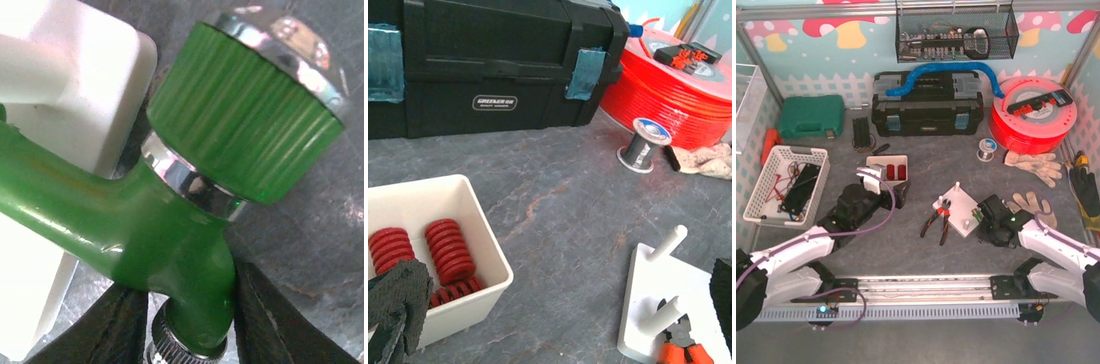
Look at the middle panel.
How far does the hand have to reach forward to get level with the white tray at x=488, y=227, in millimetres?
118
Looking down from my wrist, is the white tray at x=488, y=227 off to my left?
yes
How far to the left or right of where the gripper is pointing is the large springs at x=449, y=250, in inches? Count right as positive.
-4.2
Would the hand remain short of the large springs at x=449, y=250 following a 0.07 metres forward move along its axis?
yes
